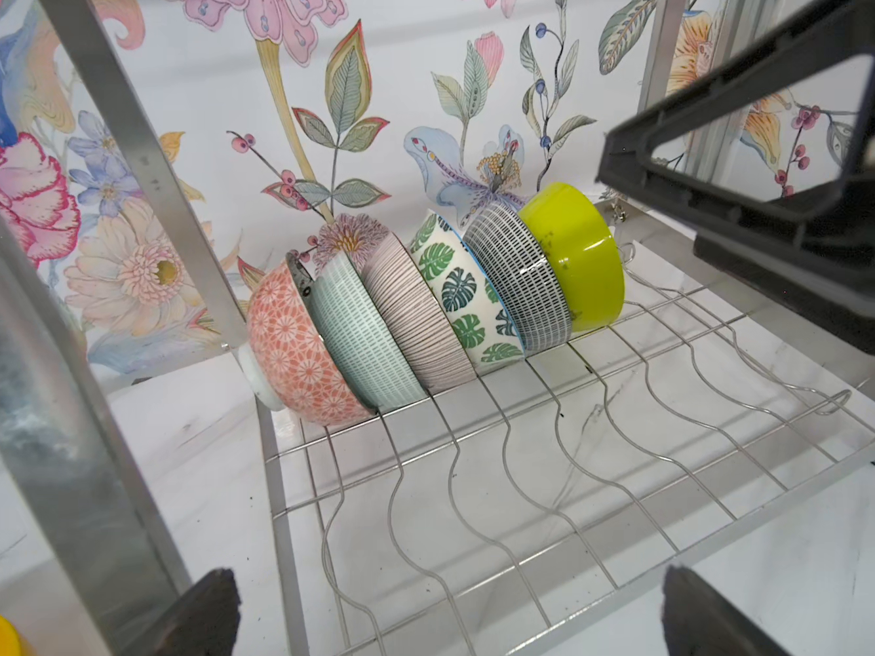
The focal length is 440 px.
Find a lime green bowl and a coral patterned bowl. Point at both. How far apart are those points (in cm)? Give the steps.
Lime green bowl: at (568, 227), depth: about 29.8 cm
Coral patterned bowl: at (297, 366), depth: about 24.8 cm
Offset across the image: about 18.6 cm
Depth offset = 29.8 - 24.8 = 5.0 cm
Straight-line distance = sqrt(offset across the image^2 + depth offset^2) = sqrt(18.6^2 + 5.0^2) = 19.3 cm
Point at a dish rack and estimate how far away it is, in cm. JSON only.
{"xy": [476, 518], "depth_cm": 29.4}
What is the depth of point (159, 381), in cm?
41.5
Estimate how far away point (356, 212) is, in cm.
47.1
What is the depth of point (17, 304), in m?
0.094
